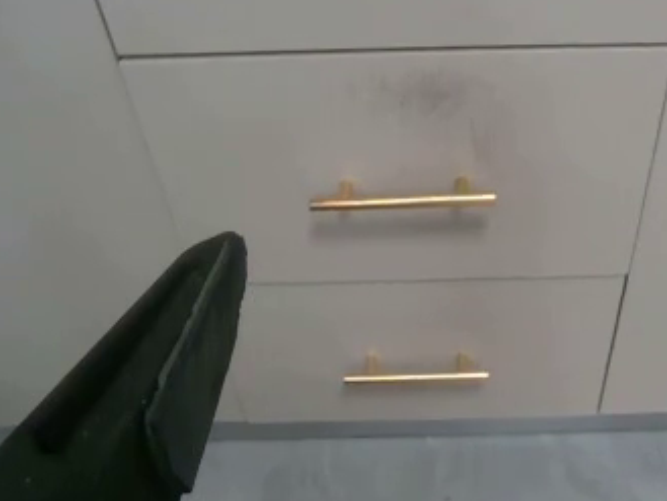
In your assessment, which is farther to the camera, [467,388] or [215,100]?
[467,388]

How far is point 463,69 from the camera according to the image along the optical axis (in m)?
0.474

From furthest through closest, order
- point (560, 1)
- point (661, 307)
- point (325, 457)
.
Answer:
point (325, 457) > point (661, 307) > point (560, 1)

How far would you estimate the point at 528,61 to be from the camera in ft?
1.510

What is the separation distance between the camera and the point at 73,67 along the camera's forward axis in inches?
20.18

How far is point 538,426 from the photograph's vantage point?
0.805 m

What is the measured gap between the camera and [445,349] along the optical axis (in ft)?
2.296

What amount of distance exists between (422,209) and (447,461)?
390 mm

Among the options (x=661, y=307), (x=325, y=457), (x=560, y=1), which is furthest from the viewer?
(x=325, y=457)

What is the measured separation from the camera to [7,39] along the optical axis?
50.4cm

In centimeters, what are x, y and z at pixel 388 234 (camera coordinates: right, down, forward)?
(5.1, -1.4, 59.4)

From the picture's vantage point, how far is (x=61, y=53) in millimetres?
506

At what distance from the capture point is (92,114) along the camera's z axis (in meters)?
0.540

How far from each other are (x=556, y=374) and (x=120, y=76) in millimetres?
518

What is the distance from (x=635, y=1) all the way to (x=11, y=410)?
0.775 meters

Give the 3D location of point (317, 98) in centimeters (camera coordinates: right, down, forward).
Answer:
(-0.9, -11.3, 50.7)

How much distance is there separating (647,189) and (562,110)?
110 millimetres

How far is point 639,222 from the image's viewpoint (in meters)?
0.543

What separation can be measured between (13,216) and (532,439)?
614 millimetres

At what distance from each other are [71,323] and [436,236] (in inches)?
14.59

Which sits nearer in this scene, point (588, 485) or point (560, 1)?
point (560, 1)

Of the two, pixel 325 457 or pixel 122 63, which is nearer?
pixel 122 63

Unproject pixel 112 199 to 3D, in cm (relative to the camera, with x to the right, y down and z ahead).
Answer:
(-18.0, -4.2, 59.7)
